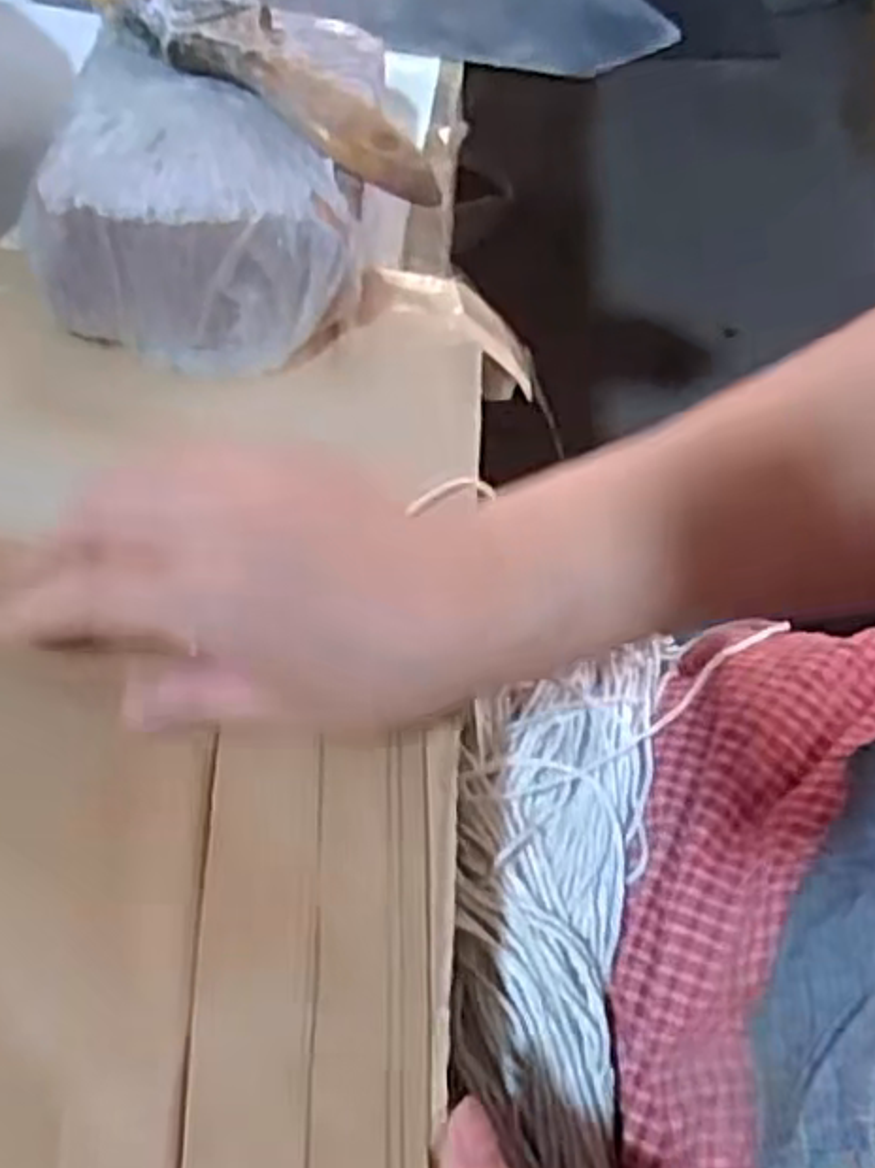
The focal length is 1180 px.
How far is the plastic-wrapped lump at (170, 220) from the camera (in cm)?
44.1
